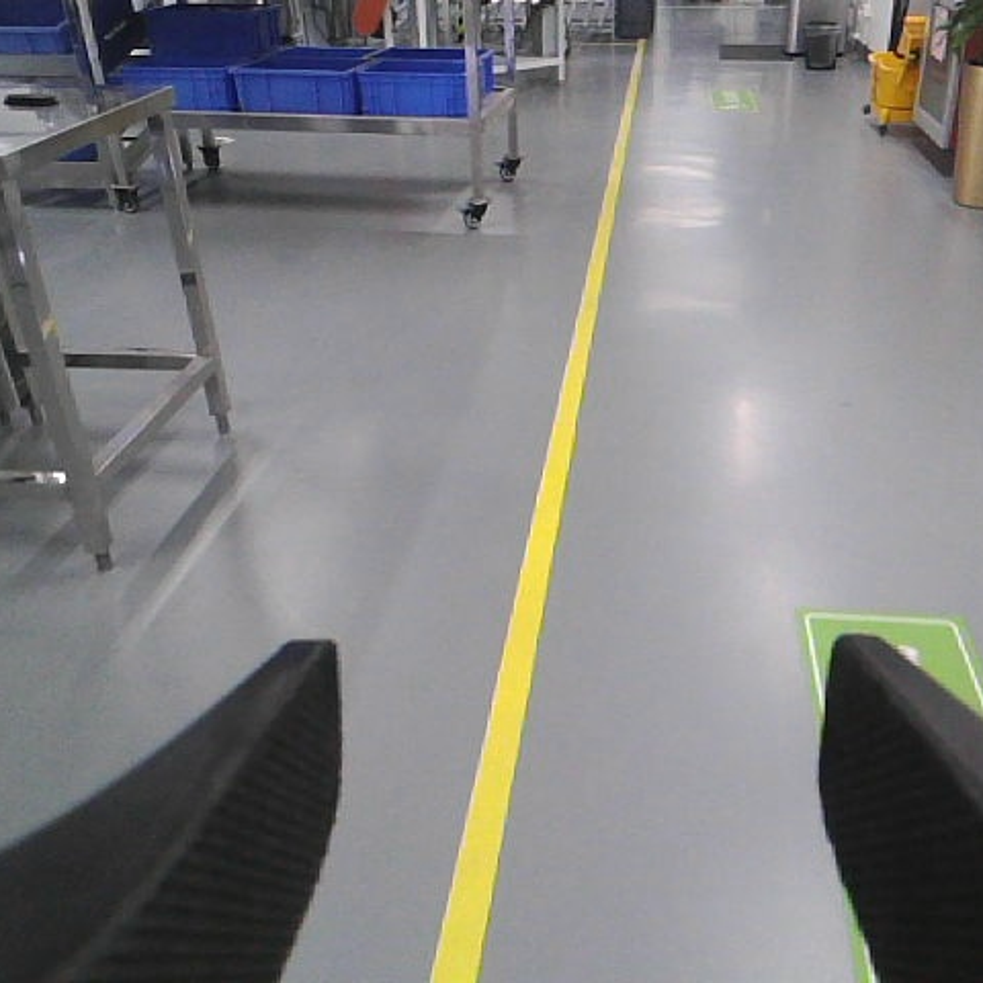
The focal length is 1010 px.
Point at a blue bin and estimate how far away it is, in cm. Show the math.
Location: (297, 80)
Endpoints: (236, 80), (355, 80)
Size in the image = 355 - 236 = 119 px
Actual size ≈ 47.0 cm
Distance from the camera = focal length × actual size / size in the image = 1010 × 47.0 / 119 = 398.9 cm
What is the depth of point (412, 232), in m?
3.89
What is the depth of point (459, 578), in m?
1.93
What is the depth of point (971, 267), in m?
3.56
